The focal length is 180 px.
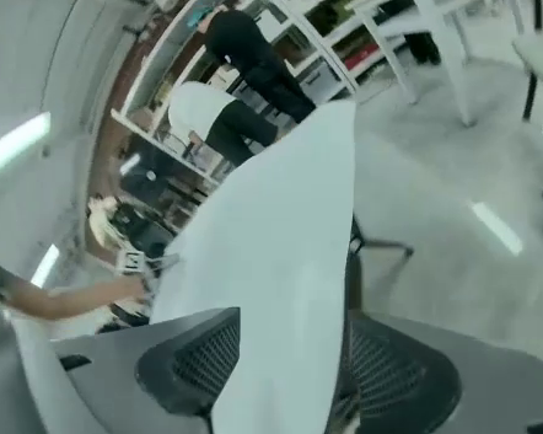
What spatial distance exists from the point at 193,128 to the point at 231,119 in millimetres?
308

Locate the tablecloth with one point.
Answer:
[280,228]

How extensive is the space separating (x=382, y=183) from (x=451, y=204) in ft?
1.264

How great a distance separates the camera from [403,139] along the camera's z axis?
2.972ft

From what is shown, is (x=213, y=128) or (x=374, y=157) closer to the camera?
(x=374, y=157)

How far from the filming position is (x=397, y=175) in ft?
2.752

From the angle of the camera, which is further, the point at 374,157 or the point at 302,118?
the point at 302,118

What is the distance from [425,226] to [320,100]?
69.07 inches

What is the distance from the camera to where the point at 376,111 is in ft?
4.077

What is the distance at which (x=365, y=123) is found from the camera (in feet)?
4.210

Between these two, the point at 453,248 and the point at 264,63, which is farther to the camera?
the point at 264,63

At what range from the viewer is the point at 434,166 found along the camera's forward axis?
0.680 meters

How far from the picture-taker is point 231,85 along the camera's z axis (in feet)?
5.508

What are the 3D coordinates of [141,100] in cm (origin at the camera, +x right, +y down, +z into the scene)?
(-168.9, -148.2, 193.2)

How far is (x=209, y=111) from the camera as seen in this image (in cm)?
124.5

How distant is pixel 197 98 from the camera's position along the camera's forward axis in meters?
1.227

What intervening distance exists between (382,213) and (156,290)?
100.2 cm

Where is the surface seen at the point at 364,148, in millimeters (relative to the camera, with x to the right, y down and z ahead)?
(640, -488, 1158)
